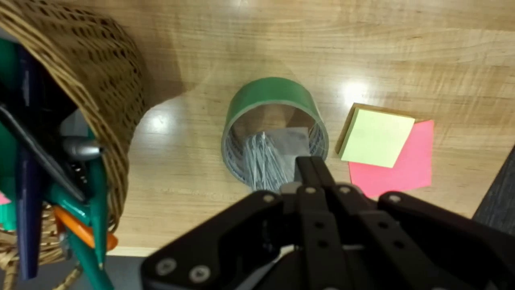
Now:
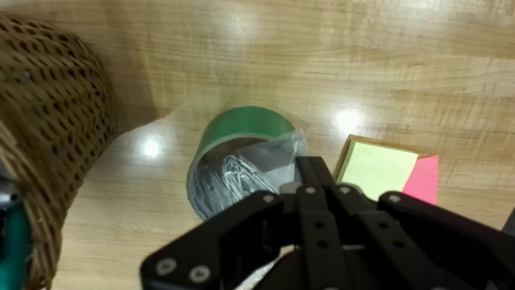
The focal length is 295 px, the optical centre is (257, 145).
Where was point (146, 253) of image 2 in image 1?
[175, 212]
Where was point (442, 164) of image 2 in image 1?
[437, 127]
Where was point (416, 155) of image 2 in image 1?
[413, 120]
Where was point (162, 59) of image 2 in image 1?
[188, 38]
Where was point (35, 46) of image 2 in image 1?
[88, 32]
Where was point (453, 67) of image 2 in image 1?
[448, 39]
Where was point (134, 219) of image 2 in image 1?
[164, 182]
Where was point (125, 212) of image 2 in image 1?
[157, 175]
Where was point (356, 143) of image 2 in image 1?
[360, 110]
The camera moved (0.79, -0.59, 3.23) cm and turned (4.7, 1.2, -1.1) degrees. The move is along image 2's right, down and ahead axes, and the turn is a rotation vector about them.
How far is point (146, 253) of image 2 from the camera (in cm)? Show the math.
Match in image 1: (175, 212)
Lens distortion: small
With the camera's turn undone = (175, 212) rotated by (-4.7, -1.2, 1.1) degrees = (165, 237)
Parallax in x = 165 - 146 = 19 px
Pixels from centre = 165 - 257 = -92 px
Depth = (focal length * move right - pixels from centre * move ahead) / parallax = (295 * 0.79 - (-92) * 3.23) / 19 = (233.05 - (-297.16)) / 19 = 530.21 / 19 = 27.9 cm
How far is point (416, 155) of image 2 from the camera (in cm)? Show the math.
Match in image 1: (413, 120)
Lens distortion: small
With the camera's turn undone = (413, 120) rotated by (-4.7, -1.2, 1.1) degrees = (405, 147)
Parallax in x = 405 - 416 = -11 px
Pixels from centre = 405 - 257 = 148 px
Depth = (focal length * move right - pixels from centre * move ahead) / parallax = (295 * 0.79 - 148 * 3.23) / (-11) = (233.05 - 478.04) / (-11) = -244.99 / (-11) = 22.3 cm
